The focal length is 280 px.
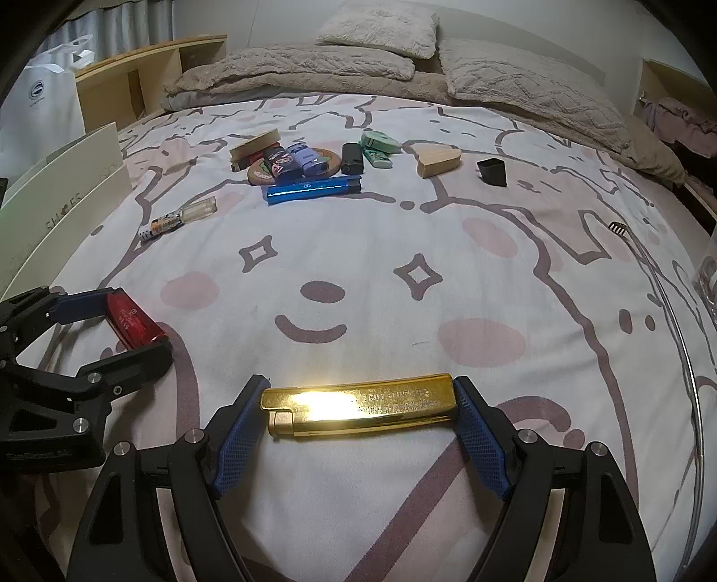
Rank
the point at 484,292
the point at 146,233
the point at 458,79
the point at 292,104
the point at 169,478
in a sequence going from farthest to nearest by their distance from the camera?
the point at 458,79
the point at 292,104
the point at 146,233
the point at 484,292
the point at 169,478

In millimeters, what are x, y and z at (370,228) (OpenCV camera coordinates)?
(7, -54, 182)

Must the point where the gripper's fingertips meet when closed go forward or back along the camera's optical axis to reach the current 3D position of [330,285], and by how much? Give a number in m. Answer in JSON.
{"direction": "forward", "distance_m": 0.019}

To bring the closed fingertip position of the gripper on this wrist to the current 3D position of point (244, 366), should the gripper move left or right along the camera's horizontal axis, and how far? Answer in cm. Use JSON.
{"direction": "left", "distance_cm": 5.4}

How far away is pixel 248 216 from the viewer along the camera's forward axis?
194 mm

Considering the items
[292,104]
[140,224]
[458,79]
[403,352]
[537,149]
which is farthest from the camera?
[458,79]

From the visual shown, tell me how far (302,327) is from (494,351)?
0.094m

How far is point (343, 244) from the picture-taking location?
171mm

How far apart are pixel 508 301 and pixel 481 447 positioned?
94mm

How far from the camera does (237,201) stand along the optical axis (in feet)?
0.690

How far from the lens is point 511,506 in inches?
1.79

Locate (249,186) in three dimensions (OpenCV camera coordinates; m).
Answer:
(-0.106, -0.115, 0.230)

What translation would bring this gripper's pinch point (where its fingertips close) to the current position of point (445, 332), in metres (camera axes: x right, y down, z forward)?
(0.040, -0.025, 0.000)

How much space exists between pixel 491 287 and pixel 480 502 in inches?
4.57

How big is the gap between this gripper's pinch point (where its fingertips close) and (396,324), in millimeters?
33

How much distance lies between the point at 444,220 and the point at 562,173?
1.038 feet

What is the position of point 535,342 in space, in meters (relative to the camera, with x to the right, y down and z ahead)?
(0.092, 0.018, 0.124)

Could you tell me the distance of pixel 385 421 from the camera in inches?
3.85

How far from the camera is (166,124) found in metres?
0.484

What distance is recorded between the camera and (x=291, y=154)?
241mm

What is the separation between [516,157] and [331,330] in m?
0.398

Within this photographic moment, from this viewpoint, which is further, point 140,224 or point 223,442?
point 140,224

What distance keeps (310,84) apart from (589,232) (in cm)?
75.5

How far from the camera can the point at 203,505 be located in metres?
0.044

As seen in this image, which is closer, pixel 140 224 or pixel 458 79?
pixel 140 224

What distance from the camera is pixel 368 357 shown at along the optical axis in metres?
0.121

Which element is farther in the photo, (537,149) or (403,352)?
(537,149)
